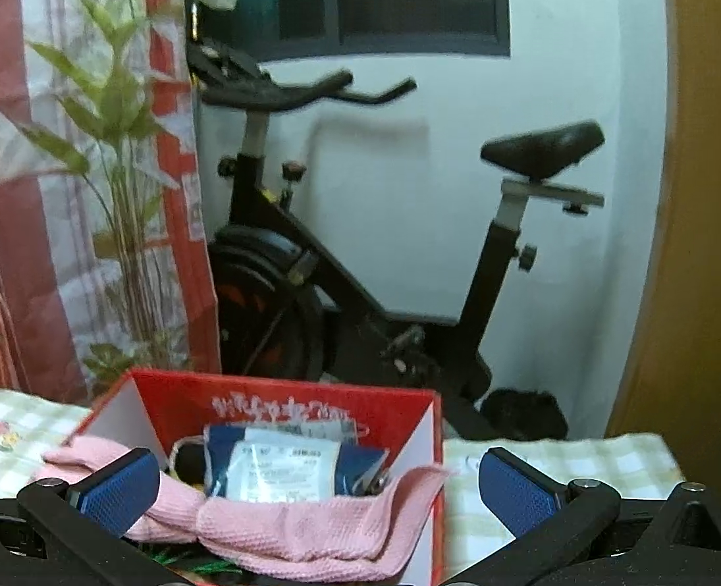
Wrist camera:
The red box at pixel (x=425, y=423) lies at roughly 417 mm from the camera.
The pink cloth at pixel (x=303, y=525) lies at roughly 322 mm from the camera.
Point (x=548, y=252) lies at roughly 1184 mm from the camera.
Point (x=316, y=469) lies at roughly 370 mm from the camera.
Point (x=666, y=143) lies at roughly 536 mm from the camera.
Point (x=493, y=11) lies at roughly 1133 mm from the camera.
